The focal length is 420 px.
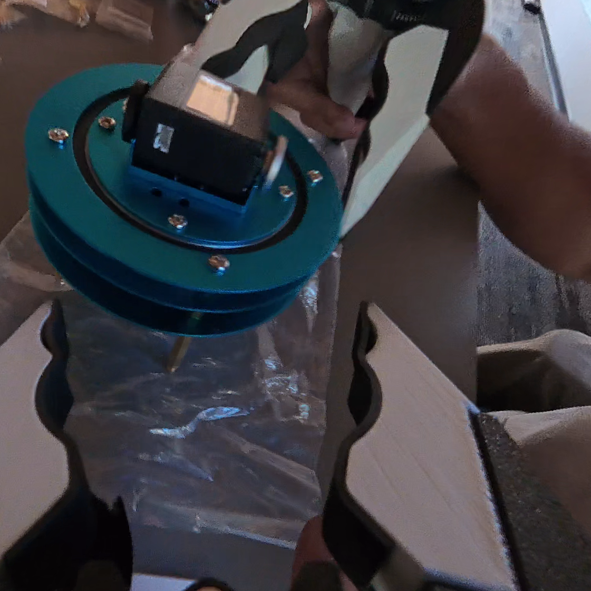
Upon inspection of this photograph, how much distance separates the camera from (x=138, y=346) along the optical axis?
0.610 feet

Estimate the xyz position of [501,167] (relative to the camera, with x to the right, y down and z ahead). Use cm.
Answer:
(15.2, -9.6, 38.3)

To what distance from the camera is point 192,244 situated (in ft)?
0.45

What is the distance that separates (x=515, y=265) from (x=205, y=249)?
2.03m

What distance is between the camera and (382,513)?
0.07 meters

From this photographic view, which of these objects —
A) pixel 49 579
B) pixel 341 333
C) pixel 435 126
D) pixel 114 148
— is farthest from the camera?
pixel 435 126

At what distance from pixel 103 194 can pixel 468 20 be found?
182 millimetres

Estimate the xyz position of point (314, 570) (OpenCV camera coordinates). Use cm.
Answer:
(0.2, 3.9, 5.7)

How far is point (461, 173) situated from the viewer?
1.390 feet

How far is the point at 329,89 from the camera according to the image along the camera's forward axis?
271 millimetres

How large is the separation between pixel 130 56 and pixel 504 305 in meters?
1.71

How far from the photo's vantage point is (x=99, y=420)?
6.25 inches

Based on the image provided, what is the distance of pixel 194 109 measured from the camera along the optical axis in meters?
0.13

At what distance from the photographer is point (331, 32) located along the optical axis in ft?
0.82

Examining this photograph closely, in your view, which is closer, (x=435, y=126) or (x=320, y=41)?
(x=320, y=41)

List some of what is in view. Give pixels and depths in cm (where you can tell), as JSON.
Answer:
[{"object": "black servo", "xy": [196, 155], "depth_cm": 13.8}, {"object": "clear plastic bag", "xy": [190, 429]}, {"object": "brass pin", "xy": [178, 352], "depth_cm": 18.0}]

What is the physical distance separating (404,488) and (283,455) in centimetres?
12.5

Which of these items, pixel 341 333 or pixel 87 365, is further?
pixel 341 333
